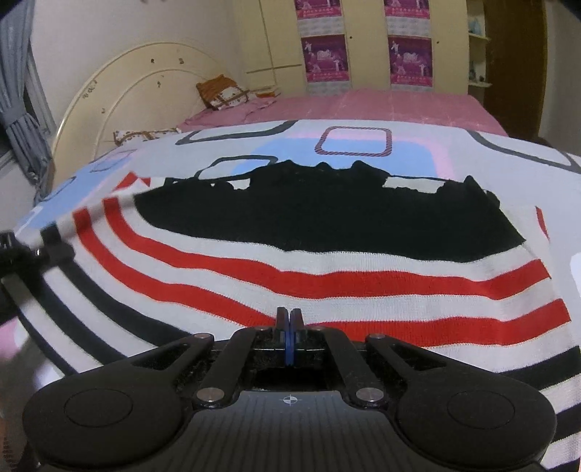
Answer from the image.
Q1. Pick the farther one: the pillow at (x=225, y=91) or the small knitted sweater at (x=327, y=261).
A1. pillow

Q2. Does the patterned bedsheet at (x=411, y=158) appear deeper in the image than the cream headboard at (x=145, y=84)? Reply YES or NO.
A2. NO

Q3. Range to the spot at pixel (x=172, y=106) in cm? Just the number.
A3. 137.7

